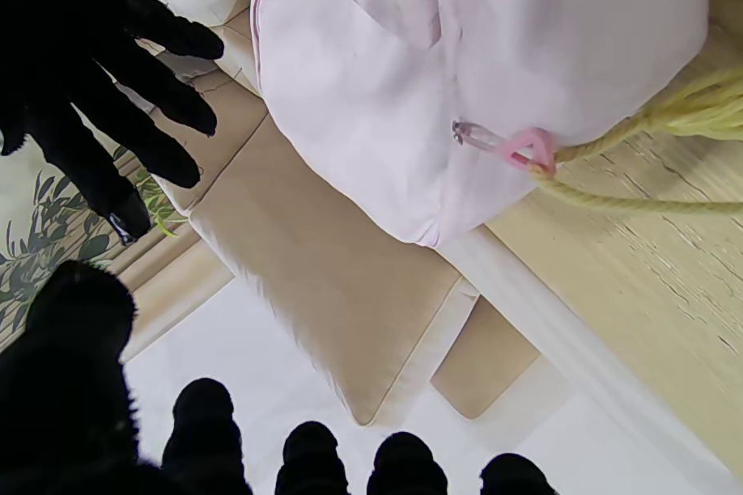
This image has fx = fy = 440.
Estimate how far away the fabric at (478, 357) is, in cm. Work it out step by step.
True size ≈ 11.3 cm
Edges: (442, 395), (511, 325)
Size in pixels = √((511 − 442)² + (395 − 325)²) = 98 px
Distance = focal length × true size / size in pixels = 440 × 11.3 / 98 = 50.7 cm
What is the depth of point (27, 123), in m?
0.197
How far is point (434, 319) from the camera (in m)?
0.526
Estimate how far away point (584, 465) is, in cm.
46.0
